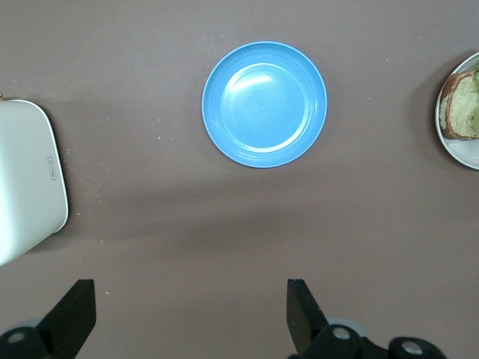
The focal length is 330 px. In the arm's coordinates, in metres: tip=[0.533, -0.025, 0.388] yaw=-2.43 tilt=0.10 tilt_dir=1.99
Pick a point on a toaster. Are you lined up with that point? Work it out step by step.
Toaster: at (2, 169)
Going straight down, the gripper lands at: (213, 156)
Offset right in the picture ≈ -0.261 m
Offset up in the picture ≈ 0.013 m (measured in the arm's xy plane; from this camera angle, the point appears below the landing spot)
Picture right, in the arm's axes = (cos(yaw), sin(yaw)) = (cos(-2.43), sin(-2.43)) = (-0.757, -0.653)
Picture up, in the arm's axes = (-sin(yaw), cos(yaw)) = (0.653, -0.757)
Move = offset right * picture right + offset up * picture up = -0.261 * (-0.757, -0.653) + 0.013 * (0.653, -0.757) = (0.206, 0.161) m
Goal = tip + move = (0.533, -0.025) + (0.206, 0.161) = (0.739, 0.136) m
Distance to move = sqrt(0.206^2 + 0.161^2) = 0.261 m
Lined up (within 0.02 m)? 0.261 >= 0.02, so no
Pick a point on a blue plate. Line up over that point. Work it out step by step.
Blue plate: at (265, 100)
Going straight down, the gripper lands at: (213, 156)
Offset right in the picture ≈ 0.085 m
Offset up in the picture ≈ 0.091 m
Picture right, in the arm's axes = (cos(yaw), sin(yaw)) = (cos(-2.43), sin(-2.43)) = (-0.757, -0.653)
Picture up, in the arm's axes = (-sin(yaw), cos(yaw)) = (0.653, -0.757)
Move = offset right * picture right + offset up * picture up = 0.085 * (-0.757, -0.653) + 0.091 * (0.653, -0.757) = (-0.005, -0.124) m
Goal = tip + move = (0.533, -0.025) + (-0.005, -0.124) = (0.528, -0.149) m
Distance to move = sqrt((-0.005)^2 + (-0.124)^2) = 0.124 m
Lined up before the move (within 0.02 m)? 0.124 >= 0.02, so no
